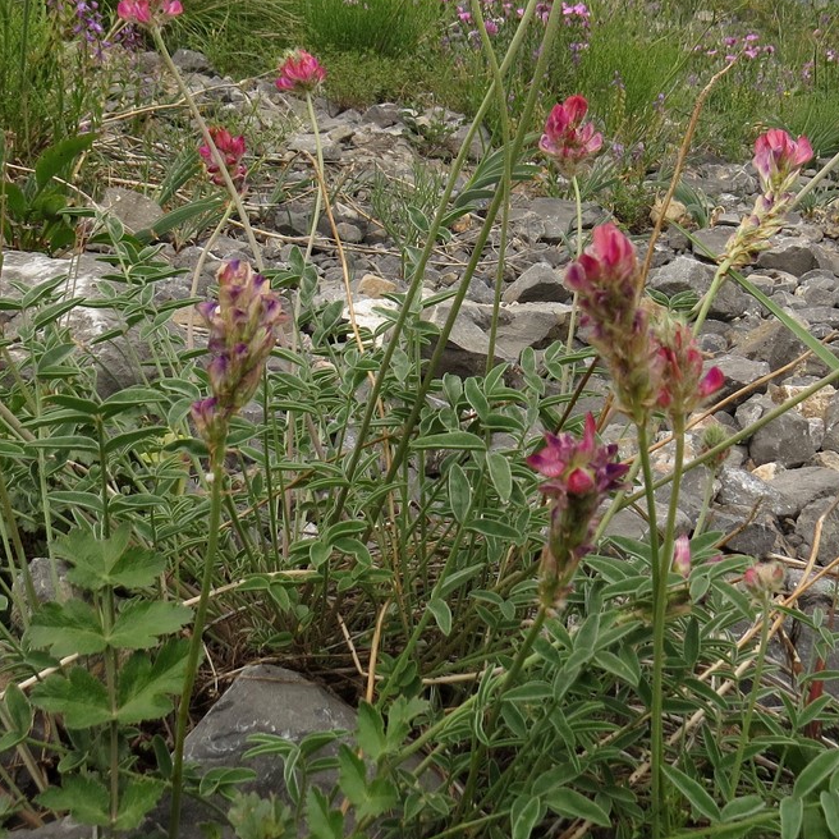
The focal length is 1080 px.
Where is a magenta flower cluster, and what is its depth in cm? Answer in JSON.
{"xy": [636, 333], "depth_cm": 34.1}
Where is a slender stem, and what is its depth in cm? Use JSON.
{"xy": [197, 631], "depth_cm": 35.2}
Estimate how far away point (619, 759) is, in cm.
45.6
